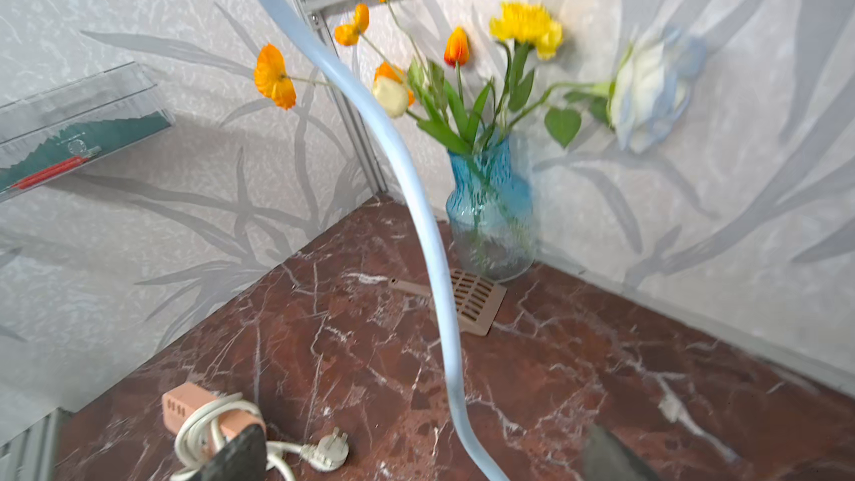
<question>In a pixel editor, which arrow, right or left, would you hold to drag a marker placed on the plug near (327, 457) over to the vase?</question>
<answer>right</answer>
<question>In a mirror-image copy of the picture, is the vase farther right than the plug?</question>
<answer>no</answer>
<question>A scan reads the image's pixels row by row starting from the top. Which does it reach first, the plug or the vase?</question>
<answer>the vase</answer>
